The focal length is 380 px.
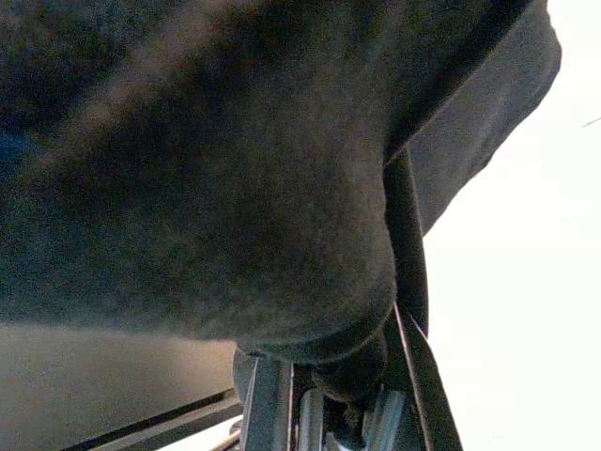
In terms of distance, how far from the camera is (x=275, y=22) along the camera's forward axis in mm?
52

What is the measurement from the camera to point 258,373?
0.234 feet

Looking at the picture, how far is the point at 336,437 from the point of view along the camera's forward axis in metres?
0.073

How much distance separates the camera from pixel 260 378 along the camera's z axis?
0.071 meters

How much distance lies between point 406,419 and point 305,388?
0.063 ft

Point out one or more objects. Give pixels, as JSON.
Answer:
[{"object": "cloth", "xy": [206, 189]}]

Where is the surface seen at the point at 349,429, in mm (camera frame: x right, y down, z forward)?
(9, 40, 73)

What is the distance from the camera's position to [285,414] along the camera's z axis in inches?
2.70

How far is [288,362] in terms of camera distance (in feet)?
0.235

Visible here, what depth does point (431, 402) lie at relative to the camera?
66 millimetres

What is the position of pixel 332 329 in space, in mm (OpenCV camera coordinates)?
(5, 18, 64)

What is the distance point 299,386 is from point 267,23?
63 millimetres

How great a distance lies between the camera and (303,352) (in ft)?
0.220
